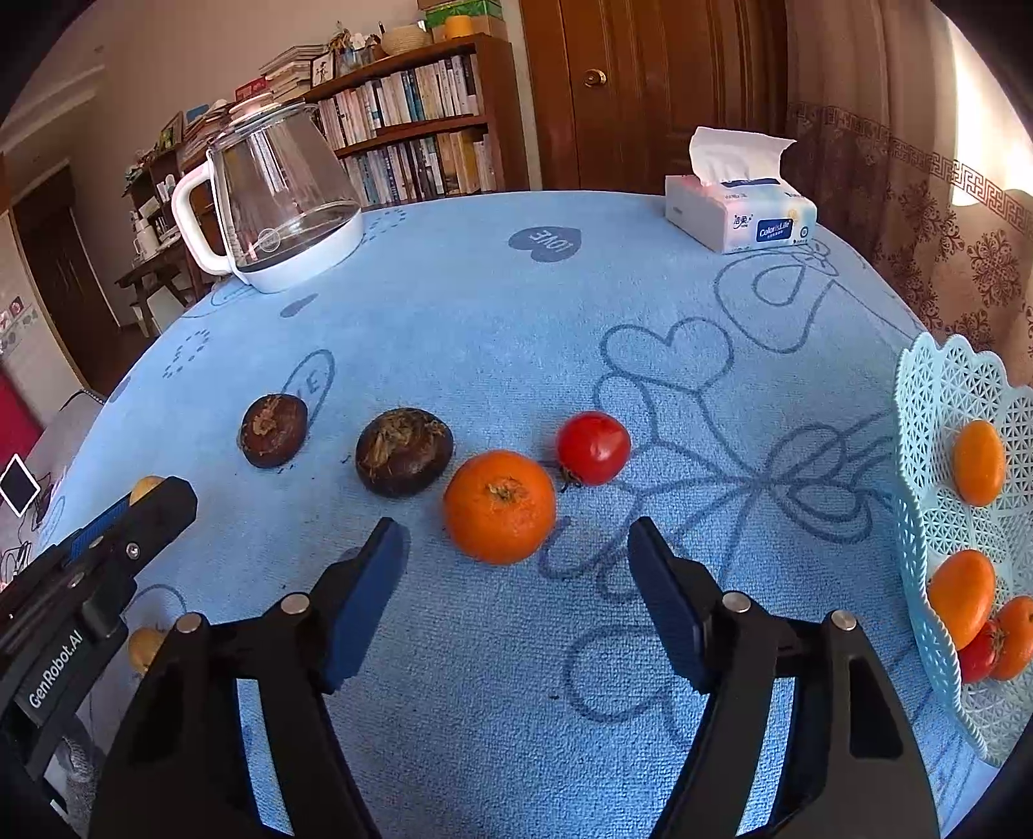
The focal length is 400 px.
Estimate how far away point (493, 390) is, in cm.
19.5
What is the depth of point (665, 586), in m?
0.083
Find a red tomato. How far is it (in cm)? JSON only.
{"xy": [593, 444], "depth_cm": 14.1}
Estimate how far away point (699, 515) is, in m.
0.136
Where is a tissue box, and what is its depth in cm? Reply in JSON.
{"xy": [729, 217], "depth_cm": 24.5}
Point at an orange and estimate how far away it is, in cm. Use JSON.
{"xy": [500, 499], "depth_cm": 12.1}
